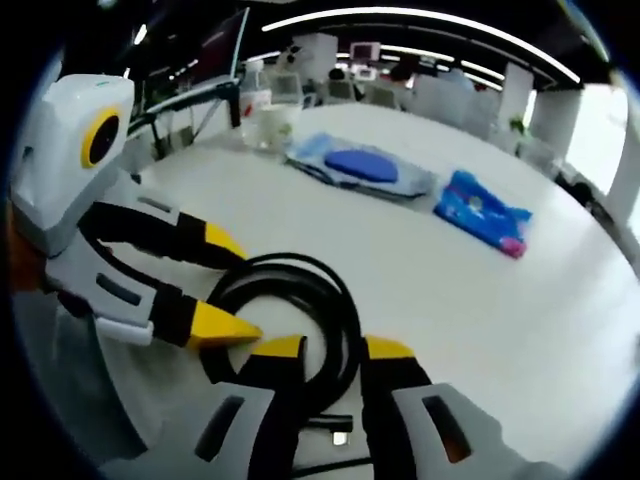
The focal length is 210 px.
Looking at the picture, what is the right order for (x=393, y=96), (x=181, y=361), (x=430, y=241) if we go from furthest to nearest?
(x=393, y=96)
(x=430, y=241)
(x=181, y=361)

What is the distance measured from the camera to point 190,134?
1353 mm

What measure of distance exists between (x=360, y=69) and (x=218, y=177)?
3559 mm

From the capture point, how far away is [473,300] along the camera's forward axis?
0.473ft

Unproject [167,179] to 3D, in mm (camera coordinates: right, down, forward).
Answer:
(-290, -115, 286)

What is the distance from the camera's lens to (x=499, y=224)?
0.199 m

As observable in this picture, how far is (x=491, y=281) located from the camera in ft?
0.517

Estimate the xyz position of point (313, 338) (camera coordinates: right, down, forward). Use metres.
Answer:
(-0.010, 0.060, 0.125)

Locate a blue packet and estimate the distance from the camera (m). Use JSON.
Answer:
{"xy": [481, 216], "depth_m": 0.211}

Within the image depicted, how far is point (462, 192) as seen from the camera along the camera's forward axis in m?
0.226

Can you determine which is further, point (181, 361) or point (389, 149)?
point (389, 149)

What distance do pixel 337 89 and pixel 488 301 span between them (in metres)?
2.980

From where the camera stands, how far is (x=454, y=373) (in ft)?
0.340

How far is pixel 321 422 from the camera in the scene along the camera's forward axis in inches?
3.06

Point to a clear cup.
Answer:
(265, 116)

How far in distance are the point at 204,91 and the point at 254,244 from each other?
49.1cm

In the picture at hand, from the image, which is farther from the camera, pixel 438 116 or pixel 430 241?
pixel 438 116

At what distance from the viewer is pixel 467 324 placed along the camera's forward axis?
129 millimetres

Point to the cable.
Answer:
(299, 290)

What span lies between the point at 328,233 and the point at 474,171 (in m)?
0.373
